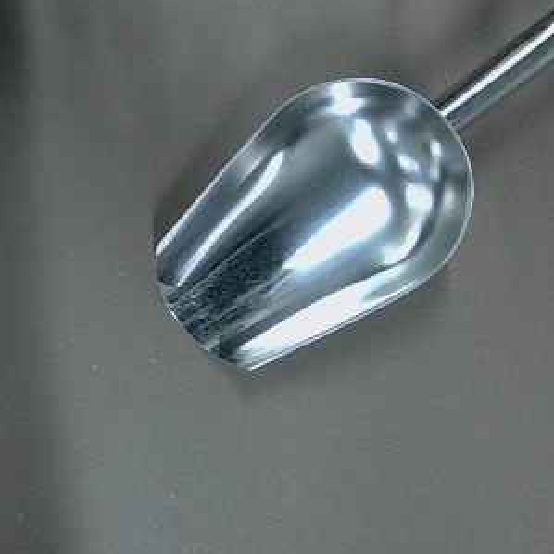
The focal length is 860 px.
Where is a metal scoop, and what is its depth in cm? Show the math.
Position in the image: (345, 201)
Edge pixels: (330, 82), (468, 219)
Apparent size = √((468 - 330)² + (219 - 82)²) = 194 px
Real size ≈ 8.4 cm
Depth = focal length × real size / apparent size = 860 × 8.4 / 194 = 37.2 cm
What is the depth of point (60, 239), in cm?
40.7
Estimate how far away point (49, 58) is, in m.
0.412
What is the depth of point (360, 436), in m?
0.406
